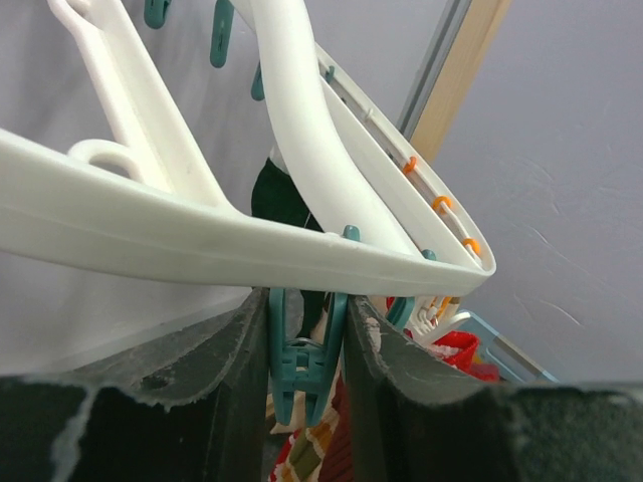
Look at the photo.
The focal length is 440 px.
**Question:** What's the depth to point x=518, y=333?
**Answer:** 0.691 m

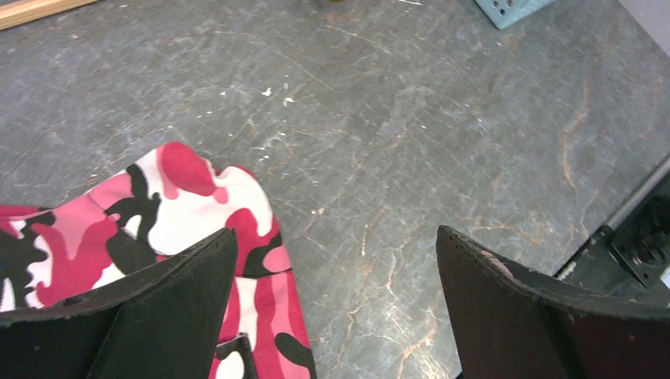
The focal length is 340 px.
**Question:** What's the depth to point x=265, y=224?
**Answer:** 0.298 m

